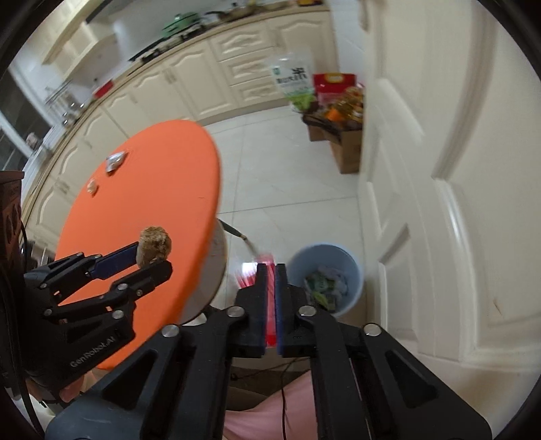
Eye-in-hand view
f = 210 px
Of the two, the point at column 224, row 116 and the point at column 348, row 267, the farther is the point at column 224, row 116.
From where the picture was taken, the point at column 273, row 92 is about one hundred forty centimetres away.
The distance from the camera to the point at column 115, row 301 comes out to nine centimetres.
